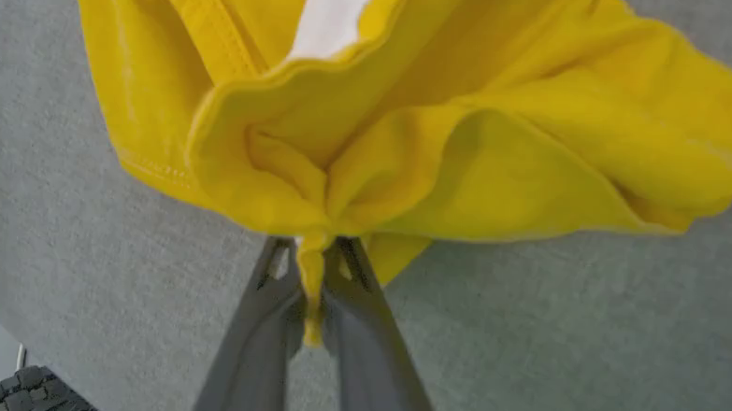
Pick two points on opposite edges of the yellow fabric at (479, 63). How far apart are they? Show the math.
Physical span ≈ 15.3 cm
Edge pixels: (91, 63), (717, 63)
Span in pixels = 717 − 91 = 626 px
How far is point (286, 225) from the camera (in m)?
0.087
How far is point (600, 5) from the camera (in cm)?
10.5
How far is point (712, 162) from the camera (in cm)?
9.0
